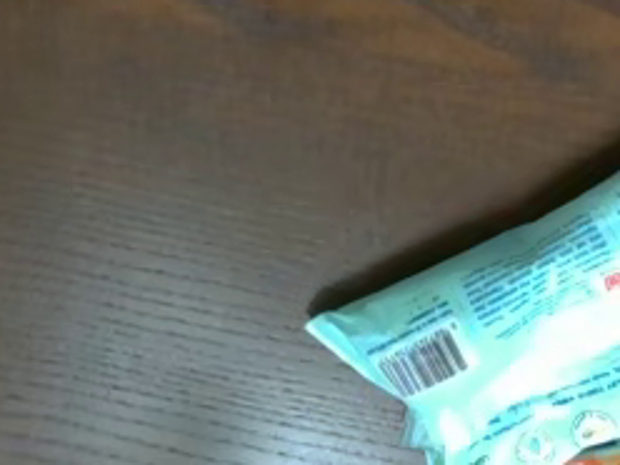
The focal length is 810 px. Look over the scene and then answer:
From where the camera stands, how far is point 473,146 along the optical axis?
24.6cm

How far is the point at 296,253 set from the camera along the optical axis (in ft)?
0.830

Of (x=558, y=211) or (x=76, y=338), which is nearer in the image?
(x=558, y=211)

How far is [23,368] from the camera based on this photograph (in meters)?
0.261

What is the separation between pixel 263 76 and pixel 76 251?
0.080 meters

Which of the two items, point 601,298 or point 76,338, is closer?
point 601,298

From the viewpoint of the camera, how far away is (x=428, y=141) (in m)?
0.246

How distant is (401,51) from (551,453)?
0.127 metres

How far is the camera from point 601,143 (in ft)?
0.806

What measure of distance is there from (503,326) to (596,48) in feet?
0.276

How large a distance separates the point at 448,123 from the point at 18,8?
0.130 m

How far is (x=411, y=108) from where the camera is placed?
0.244 meters

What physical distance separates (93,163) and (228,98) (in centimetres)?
4.6

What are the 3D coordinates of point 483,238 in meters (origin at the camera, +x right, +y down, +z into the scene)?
(0.053, 0.002, 0.251)

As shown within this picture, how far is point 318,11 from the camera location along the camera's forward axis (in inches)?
9.40

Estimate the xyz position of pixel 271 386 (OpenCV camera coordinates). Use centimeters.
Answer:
(-1.3, 5.0, 26.2)

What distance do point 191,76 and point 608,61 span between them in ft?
0.397

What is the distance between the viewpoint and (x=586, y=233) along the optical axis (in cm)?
22.8

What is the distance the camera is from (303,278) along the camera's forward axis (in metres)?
0.255

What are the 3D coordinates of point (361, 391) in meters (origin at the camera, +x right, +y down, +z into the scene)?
(0.016, 0.052, 0.262)
